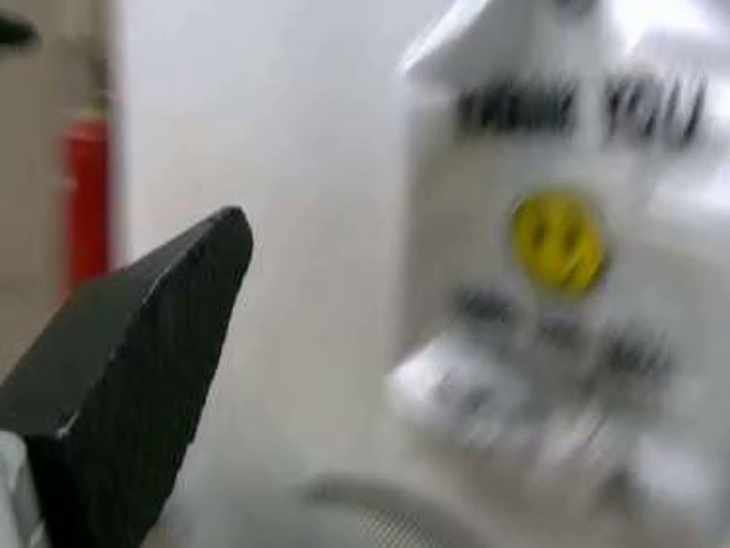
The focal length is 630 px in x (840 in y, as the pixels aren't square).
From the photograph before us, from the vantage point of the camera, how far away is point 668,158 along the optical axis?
423mm

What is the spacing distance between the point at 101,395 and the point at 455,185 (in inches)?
19.69

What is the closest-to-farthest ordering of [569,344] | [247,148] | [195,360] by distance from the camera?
[195,360] → [569,344] → [247,148]

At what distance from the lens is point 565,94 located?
50.3 centimetres

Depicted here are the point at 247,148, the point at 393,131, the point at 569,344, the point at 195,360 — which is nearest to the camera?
the point at 195,360

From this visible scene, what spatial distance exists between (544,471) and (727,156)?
0.836ft

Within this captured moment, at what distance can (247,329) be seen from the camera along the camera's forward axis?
86.2 cm

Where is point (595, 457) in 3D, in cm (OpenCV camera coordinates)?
(18.1, 10.8, 48.5)

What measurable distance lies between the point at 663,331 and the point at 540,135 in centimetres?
16.5

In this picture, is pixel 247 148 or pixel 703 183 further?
pixel 247 148

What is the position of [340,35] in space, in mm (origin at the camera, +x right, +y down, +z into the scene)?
(-26, -199, 704)

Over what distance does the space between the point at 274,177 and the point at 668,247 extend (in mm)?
502

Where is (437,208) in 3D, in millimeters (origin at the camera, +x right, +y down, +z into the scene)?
(67, -44, 568)

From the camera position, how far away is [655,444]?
17.37 inches

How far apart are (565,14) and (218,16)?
51.1cm

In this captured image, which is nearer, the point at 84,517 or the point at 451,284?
the point at 84,517

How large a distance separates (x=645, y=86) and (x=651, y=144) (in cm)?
3.3

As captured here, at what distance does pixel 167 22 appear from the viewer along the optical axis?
933mm

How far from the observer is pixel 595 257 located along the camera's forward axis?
1.567 ft

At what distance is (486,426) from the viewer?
0.571m

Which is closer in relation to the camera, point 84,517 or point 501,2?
point 84,517

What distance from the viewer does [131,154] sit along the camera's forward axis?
3.392ft

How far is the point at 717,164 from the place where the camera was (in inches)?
15.60
